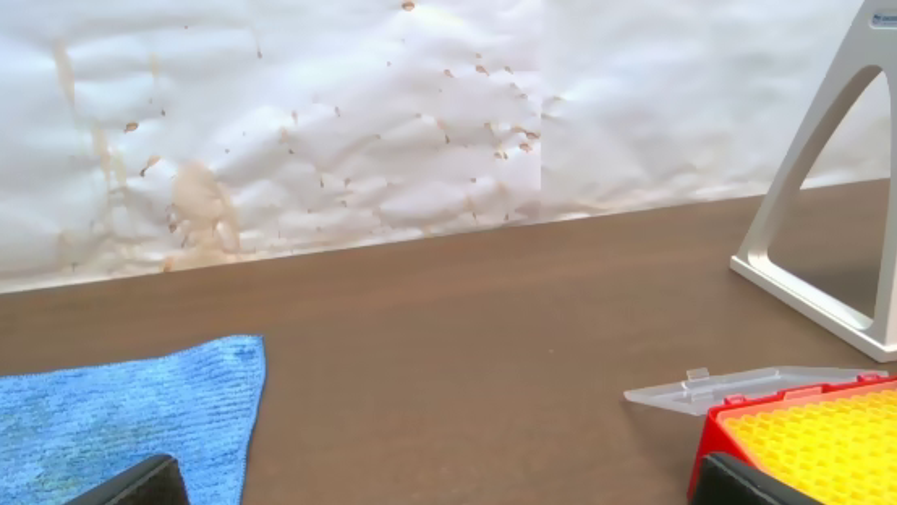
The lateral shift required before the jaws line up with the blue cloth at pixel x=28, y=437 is 11.2 in to the left.
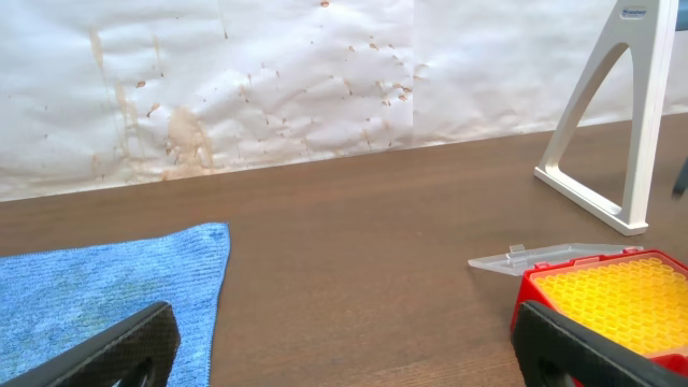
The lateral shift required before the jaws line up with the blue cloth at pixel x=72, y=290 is 11.2 in to the left.
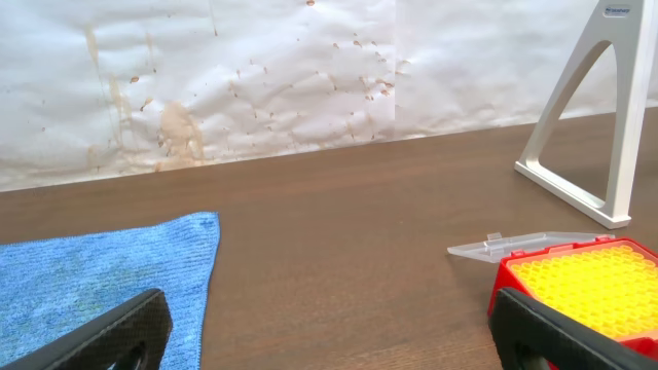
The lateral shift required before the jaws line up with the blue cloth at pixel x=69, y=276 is 11.3 in to the left.
